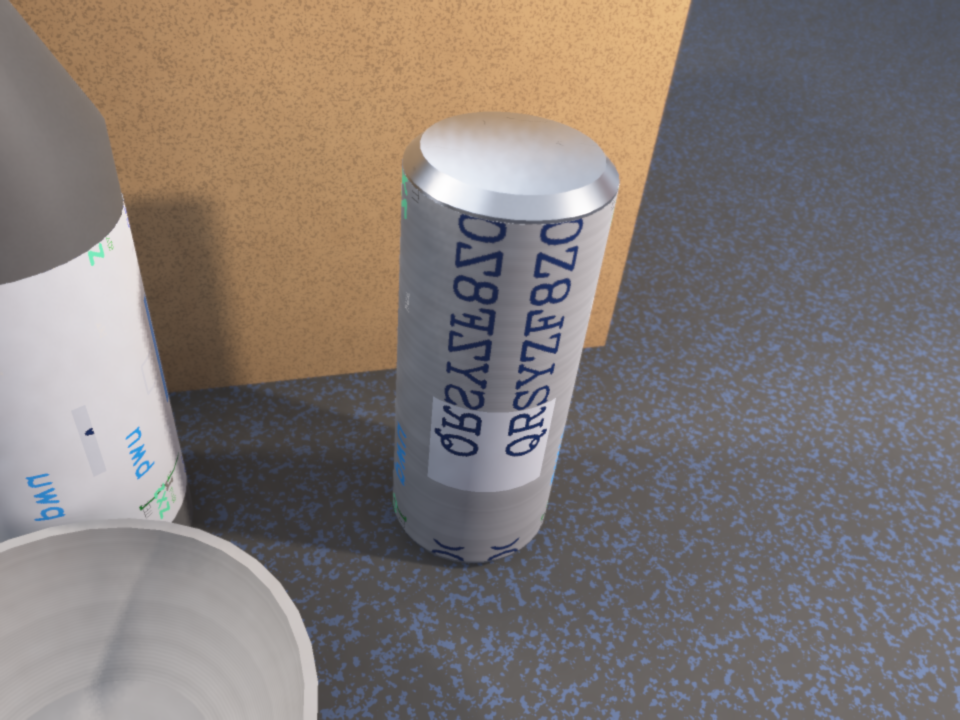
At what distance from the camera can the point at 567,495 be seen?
0.921ft

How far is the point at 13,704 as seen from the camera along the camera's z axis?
0.656ft

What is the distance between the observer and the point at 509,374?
0.198 metres

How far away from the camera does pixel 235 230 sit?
266mm

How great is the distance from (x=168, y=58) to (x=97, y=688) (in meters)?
0.177

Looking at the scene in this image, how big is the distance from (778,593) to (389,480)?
0.137 meters

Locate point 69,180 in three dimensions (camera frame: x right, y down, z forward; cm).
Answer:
(-8.5, -3.7, 16.1)

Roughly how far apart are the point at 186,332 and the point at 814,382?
0.263 m

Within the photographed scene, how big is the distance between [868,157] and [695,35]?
25.2 centimetres

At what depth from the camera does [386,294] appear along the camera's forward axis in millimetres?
300

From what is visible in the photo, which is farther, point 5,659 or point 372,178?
point 372,178

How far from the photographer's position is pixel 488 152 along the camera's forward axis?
18.4 cm

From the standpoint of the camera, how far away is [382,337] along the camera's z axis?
1.027 feet

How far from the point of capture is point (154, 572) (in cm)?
21.1

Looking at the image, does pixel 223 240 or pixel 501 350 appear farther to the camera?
pixel 223 240

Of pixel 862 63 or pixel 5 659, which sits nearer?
pixel 5 659

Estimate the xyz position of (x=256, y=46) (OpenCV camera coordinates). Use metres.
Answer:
(-0.066, -0.093, 0.229)
